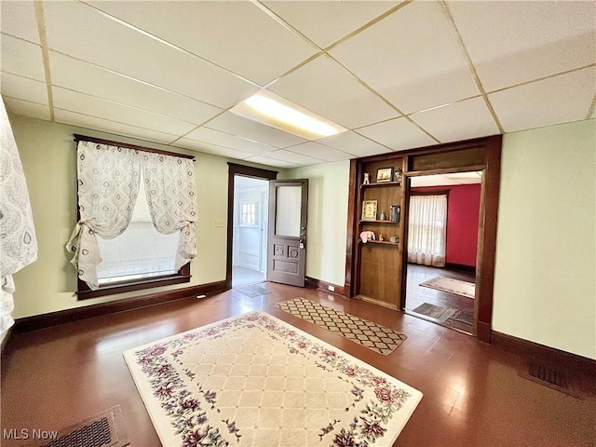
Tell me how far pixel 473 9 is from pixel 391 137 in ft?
6.20

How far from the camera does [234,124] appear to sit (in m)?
2.65

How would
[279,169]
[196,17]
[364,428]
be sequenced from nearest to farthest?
1. [196,17]
2. [364,428]
3. [279,169]

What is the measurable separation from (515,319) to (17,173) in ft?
15.7

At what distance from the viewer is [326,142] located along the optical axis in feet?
10.8

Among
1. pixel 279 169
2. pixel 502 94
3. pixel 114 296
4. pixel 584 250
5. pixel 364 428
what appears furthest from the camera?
pixel 279 169

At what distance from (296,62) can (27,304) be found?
12.5ft

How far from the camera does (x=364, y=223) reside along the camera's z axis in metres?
4.28

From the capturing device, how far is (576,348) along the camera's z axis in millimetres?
2258

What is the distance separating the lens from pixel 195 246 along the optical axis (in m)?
3.84

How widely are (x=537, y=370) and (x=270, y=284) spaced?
3.90m

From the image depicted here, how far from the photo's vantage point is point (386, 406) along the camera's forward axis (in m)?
1.74

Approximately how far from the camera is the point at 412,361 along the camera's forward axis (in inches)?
91.8

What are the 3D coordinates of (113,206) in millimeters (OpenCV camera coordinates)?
(-2428, -226, 3082)

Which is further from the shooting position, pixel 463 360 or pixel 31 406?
pixel 463 360

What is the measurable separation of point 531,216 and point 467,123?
1.23 m

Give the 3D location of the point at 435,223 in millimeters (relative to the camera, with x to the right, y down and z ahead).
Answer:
(4210, -14, 7191)

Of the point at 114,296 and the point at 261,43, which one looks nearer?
the point at 261,43

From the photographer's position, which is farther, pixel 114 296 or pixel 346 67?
pixel 114 296

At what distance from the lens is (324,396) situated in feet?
5.94

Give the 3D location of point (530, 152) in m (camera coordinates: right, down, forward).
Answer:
(2.52, -0.77, 2.54)

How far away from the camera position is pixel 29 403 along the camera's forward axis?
1.67 meters

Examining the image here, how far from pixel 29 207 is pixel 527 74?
12.4 ft
